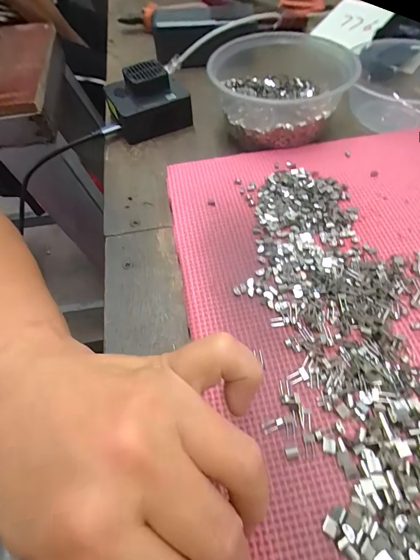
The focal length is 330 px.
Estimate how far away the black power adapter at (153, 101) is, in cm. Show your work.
Endpoints: (111, 116), (188, 91)
True size ≈ 8.9 cm
Size in pixels = √((188 − 111)² + (116 − 91)²) = 81 px
Depth = focal length × true size ÷ size in pixels = 330 × 8.9 ÷ 81 = 36.3 cm
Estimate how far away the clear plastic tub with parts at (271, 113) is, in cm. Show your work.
Endpoints: (206, 71), (361, 71)
True size ≈ 15.8 cm
Size in pixels = 361 − 206 = 155 px
Depth = focal length × true size ÷ size in pixels = 330 × 15.8 ÷ 155 = 33.6 cm
